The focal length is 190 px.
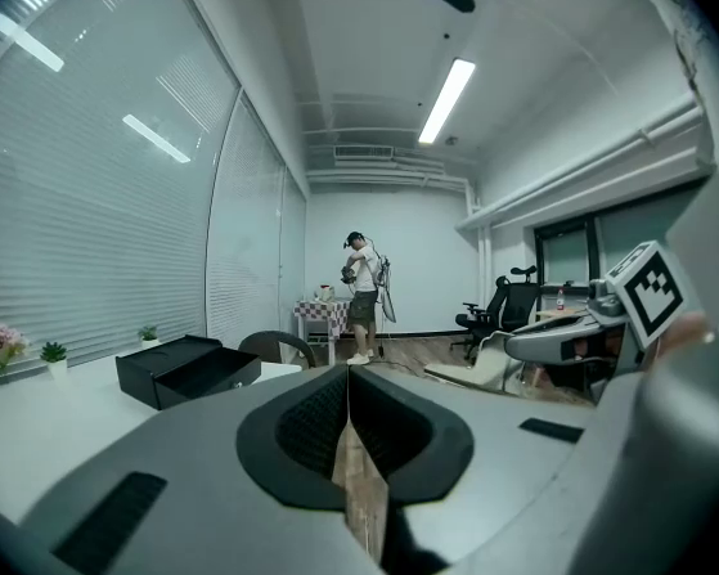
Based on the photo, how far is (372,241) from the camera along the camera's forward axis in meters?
3.136

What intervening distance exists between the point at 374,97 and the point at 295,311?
9.974ft

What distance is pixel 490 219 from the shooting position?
8.853ft

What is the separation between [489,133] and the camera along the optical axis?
88.26 inches

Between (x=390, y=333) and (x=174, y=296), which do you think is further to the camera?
(x=390, y=333)

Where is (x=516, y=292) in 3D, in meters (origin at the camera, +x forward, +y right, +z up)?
(2.123, 1.975, -0.091)

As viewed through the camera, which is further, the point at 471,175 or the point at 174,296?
the point at 471,175

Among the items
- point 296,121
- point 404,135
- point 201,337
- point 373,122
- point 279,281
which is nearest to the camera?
point 201,337

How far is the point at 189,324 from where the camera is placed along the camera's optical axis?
0.689m

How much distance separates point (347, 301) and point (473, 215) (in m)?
2.449

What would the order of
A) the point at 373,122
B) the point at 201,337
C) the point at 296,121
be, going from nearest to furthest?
1. the point at 201,337
2. the point at 296,121
3. the point at 373,122

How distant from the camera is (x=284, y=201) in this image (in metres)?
1.954

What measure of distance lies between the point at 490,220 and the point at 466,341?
194.9 cm

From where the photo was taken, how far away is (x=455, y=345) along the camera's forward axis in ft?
9.278

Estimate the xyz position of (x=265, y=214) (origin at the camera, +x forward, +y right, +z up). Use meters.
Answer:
(1.487, -0.807, 0.633)

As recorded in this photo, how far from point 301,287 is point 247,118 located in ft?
7.079

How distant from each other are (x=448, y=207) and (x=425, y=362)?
108.04 inches

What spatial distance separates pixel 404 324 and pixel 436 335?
2.000ft

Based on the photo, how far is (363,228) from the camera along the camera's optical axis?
3.130 metres

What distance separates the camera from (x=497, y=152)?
244.6cm

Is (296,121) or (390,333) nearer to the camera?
(296,121)

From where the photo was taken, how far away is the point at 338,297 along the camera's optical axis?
272.1 cm

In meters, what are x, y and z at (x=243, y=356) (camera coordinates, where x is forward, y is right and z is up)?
(0.443, -0.298, -0.187)
